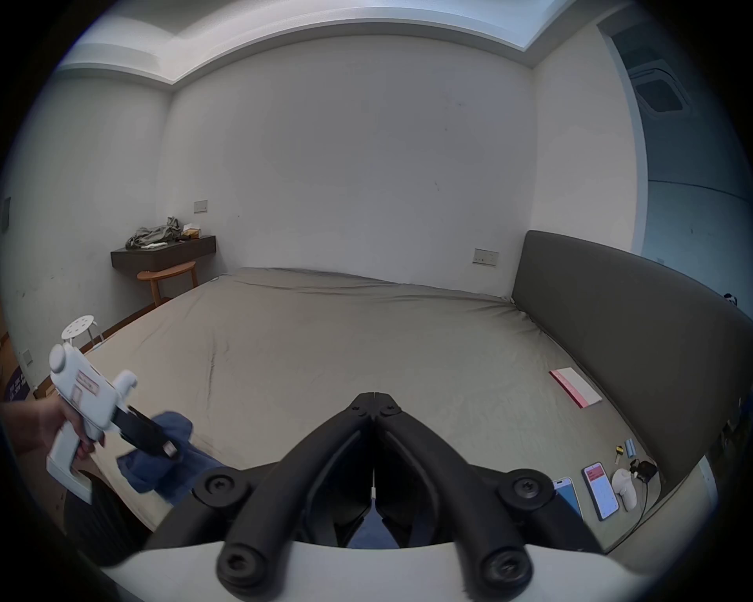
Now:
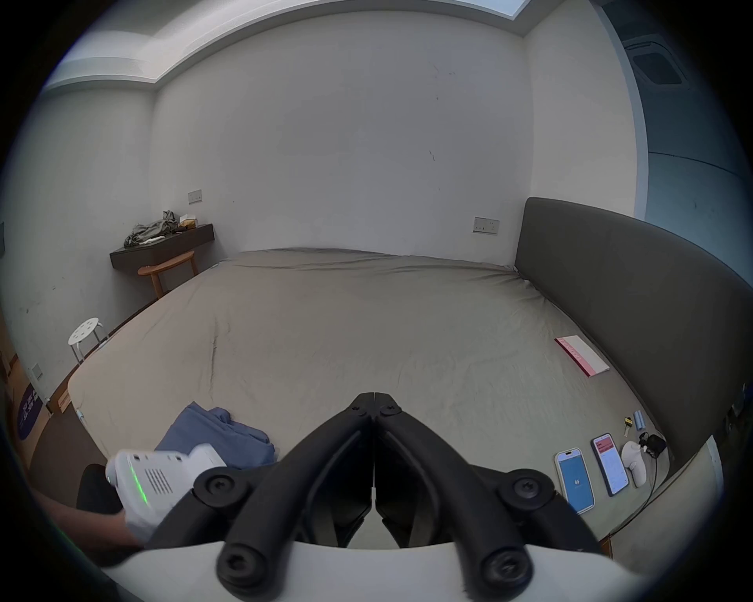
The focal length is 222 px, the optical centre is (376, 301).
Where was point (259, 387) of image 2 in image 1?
[257, 409]
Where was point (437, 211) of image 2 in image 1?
[439, 242]
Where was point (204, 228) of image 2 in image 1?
[207, 239]
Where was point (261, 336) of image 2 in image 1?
[260, 358]
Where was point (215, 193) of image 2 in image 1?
[221, 206]
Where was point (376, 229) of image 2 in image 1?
[377, 256]
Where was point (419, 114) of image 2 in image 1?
[426, 144]
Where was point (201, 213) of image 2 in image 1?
[205, 224]
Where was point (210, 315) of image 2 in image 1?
[209, 331]
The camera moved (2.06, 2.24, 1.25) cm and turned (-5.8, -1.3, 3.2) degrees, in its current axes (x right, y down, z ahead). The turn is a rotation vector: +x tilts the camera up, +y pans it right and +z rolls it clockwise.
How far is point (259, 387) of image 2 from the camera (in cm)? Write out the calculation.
In image 1: (257, 409)
Lens distortion: too large to triangulate
Depth by eye ≈ 45.3 cm
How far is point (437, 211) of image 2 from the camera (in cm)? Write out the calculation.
In image 1: (439, 242)
Lens distortion: small
Corrected for the turn = (439, 242) rotated by (5.8, 1.3, -3.2) degrees = (443, 213)
Disparity in x = 443 - 437 = 6 px, too small to triangulate
Depth by eye ≈ 127.1 cm
